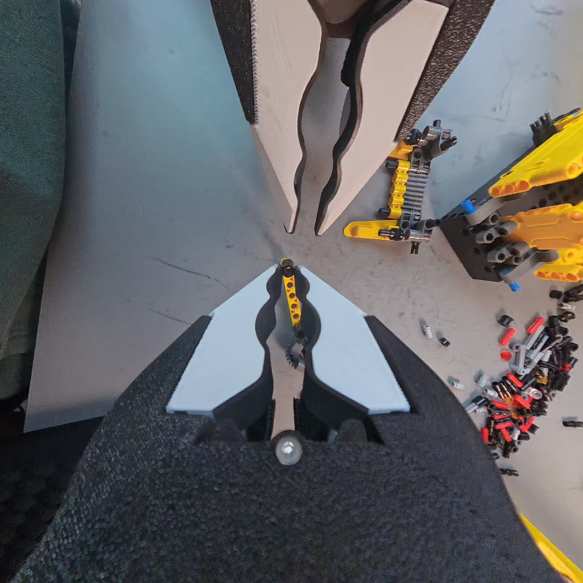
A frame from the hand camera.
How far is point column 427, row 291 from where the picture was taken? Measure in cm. 19.5 cm.
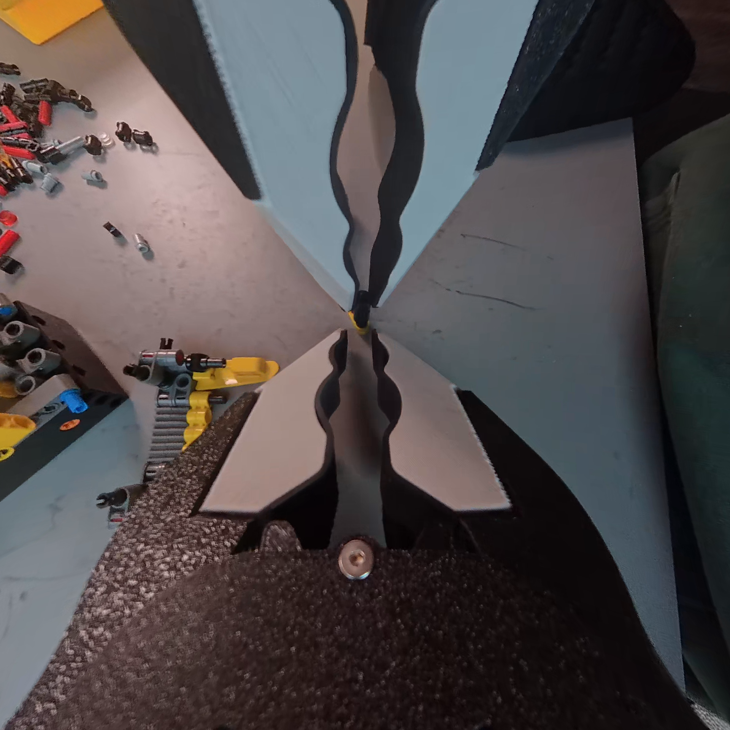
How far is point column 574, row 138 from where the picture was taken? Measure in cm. 19.9 cm.
